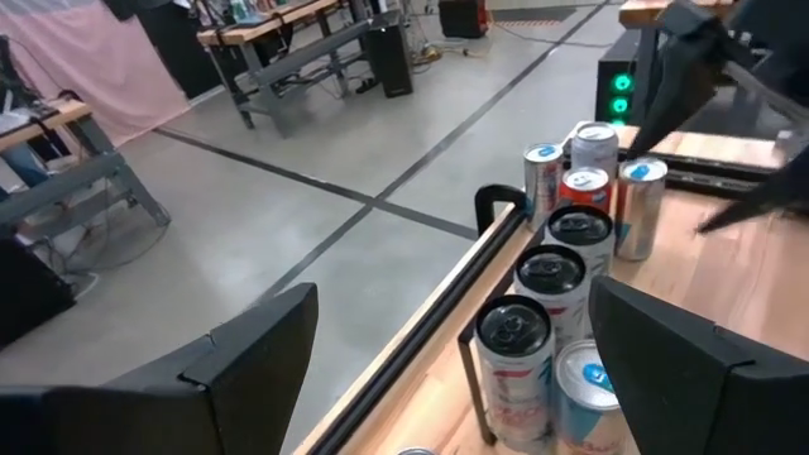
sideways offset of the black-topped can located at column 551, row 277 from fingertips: 0.104 meters to the right
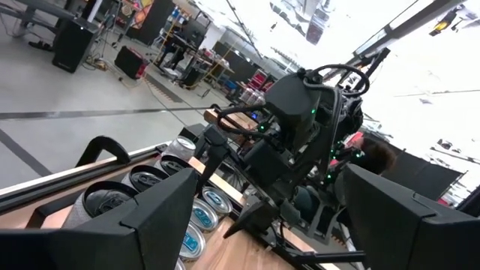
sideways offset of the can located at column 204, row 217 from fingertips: 0.057 meters to the left
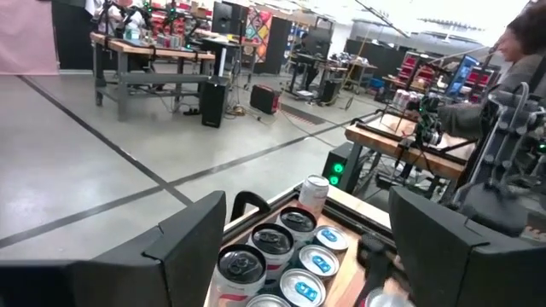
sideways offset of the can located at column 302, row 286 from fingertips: 0.021 meters to the right
